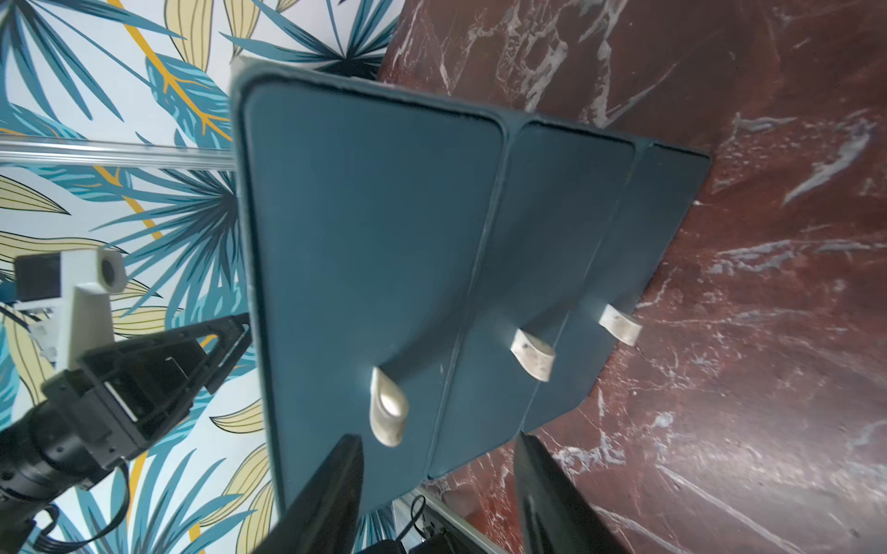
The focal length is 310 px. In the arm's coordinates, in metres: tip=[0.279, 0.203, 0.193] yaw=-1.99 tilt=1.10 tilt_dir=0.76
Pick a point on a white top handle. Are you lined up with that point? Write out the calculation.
White top handle: at (388, 412)
Going straight down, the gripper lands at: (711, 347)
Gap right in the image: about -0.019 m
Gap up in the image: about 0.004 m
Image right, in the arm's axes = (cos(yaw), sin(yaw)) = (cos(-1.99), sin(-1.99)) = (-0.407, -0.913)
Image up, in the arm's axes = (-sin(yaw), cos(yaw)) = (0.913, -0.407)
Move = gap right * image right + gap up * image up = -0.019 * (-0.407, -0.913) + 0.004 * (0.913, -0.407) = (0.011, 0.016) m
New position = tip + move = (0.279, 0.203) + (0.011, 0.016) = (0.290, 0.219) m
Distance to move = sqrt(0.011^2 + 0.016^2) = 0.019 m
Lined up (within 0.02 m)? 0.019 < 0.02, so yes
